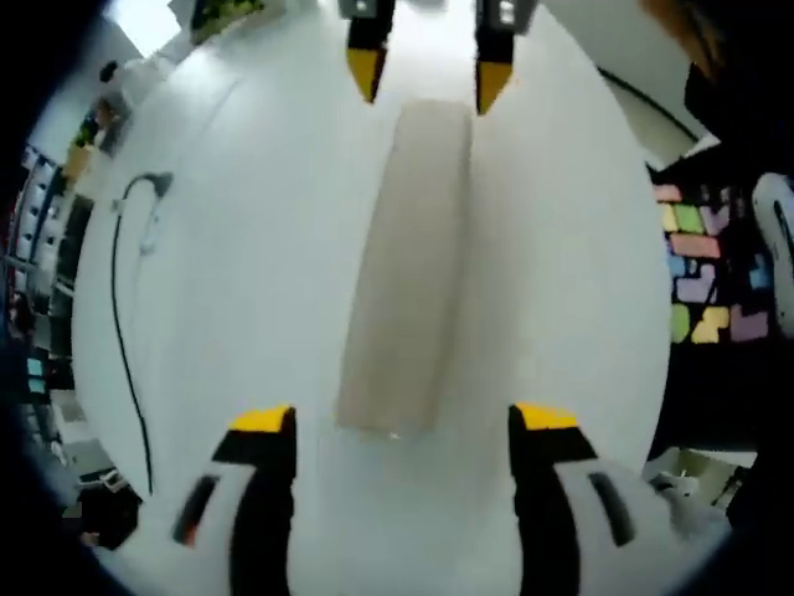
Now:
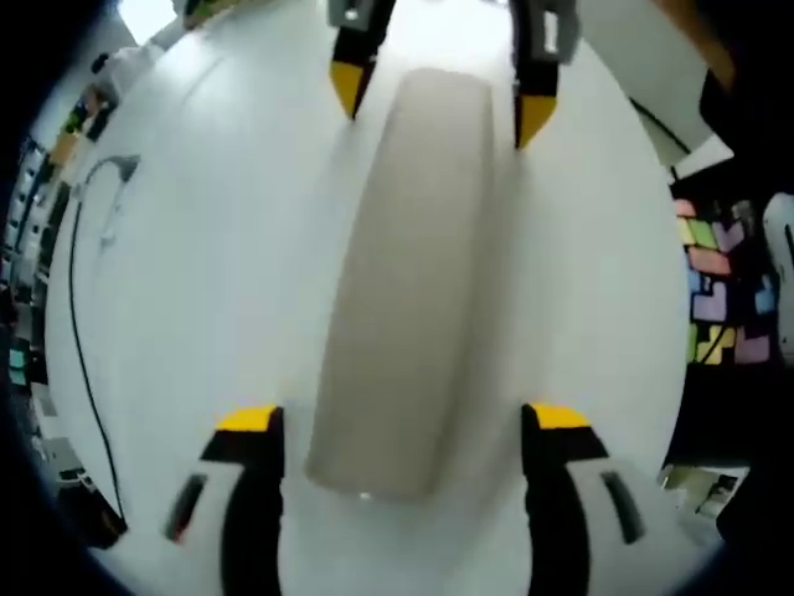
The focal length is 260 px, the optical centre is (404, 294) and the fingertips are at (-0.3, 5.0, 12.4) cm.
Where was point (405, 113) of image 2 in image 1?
[404, 137]
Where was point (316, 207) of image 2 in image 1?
[338, 214]
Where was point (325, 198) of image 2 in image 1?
[345, 204]
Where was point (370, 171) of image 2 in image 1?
[381, 181]
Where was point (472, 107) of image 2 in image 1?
[457, 130]
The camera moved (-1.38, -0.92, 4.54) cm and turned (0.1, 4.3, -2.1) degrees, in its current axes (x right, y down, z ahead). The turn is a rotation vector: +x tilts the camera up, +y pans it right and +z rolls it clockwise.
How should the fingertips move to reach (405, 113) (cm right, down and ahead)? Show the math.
Match in image 1: (404, 137)
Lens distortion: too large to triangulate
Estimated depth ≈ 13.8 cm
Right of the camera ≈ 0.1 cm
Down from the camera ≈ -11.6 cm
Offset = (right, down, depth) − fingertips = (0.1, -11.6, 13.8) − (-0.3, 5.0, 12.4) = (0.4, -16.6, 1.4) cm
Would closing now pinch that exact spot? no
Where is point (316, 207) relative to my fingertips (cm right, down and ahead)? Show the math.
Match in image 1: (338, 214)
Lens distortion: small
Without the rotation = (338, 214) rotated by (-0.1, -4.3, 2.1) degrees = (320, 210)
Parallax in x = 320 − 316 = 4 px, too small to triangulate
Estimated depth ≈ 13.0 cm
Right of the camera ≈ -4.7 cm
Down from the camera ≈ -4.7 cm
Offset = (right, down, depth) − fingertips = (-4.7, -4.7, 13.0) − (-0.3, 5.0, 12.4) = (-4.4, -9.7, 0.6) cm
Would closing now pinch that exact spot? no
